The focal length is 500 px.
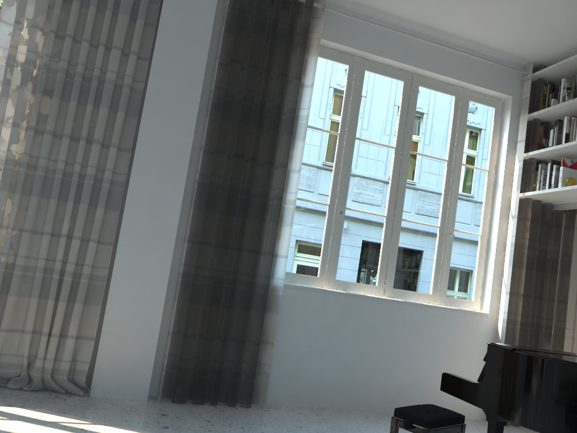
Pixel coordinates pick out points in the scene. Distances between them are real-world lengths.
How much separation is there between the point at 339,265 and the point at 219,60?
1870mm

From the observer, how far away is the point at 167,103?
3.55 meters

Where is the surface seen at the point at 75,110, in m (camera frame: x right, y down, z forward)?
(-1.44, -0.76, 3.39)

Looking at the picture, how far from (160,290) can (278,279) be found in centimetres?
89

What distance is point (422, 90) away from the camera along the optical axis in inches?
175

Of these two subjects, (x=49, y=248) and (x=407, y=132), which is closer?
(x=49, y=248)

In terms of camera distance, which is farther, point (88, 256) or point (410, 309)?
point (410, 309)

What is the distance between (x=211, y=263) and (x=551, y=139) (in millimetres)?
3137

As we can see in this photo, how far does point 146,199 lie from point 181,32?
1236 millimetres

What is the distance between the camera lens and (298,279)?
4005 mm

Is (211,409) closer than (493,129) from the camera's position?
Yes

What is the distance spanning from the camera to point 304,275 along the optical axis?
13.2ft

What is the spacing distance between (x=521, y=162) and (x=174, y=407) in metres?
3.53

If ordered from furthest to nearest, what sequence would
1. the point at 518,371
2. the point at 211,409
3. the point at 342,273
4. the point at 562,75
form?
the point at 562,75 → the point at 342,273 → the point at 211,409 → the point at 518,371

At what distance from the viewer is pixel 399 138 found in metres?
4.35

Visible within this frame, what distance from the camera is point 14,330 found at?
127 inches

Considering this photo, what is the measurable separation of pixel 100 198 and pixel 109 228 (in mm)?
212

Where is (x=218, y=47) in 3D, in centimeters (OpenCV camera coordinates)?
(-52, -130, 370)

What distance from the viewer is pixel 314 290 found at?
12.9 feet

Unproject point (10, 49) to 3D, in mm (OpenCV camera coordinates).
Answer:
(-1821, -1134, 3279)

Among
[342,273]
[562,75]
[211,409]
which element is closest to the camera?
[211,409]

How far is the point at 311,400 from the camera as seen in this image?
12.7ft

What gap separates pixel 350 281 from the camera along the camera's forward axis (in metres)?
4.14
